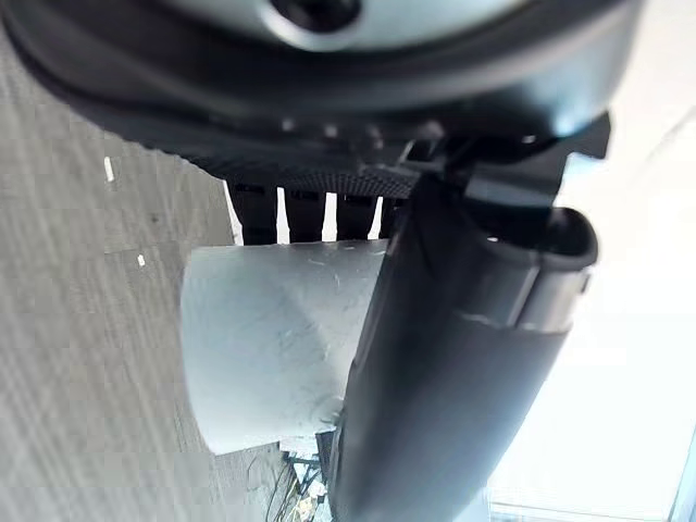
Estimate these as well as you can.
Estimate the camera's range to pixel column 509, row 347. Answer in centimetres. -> Approximately 5.3 centimetres.
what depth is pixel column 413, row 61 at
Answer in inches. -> Approximately 1.6 inches.
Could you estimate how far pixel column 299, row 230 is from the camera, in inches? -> It's roughly 5.6 inches from the lens.
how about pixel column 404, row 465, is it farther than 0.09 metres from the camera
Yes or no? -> No
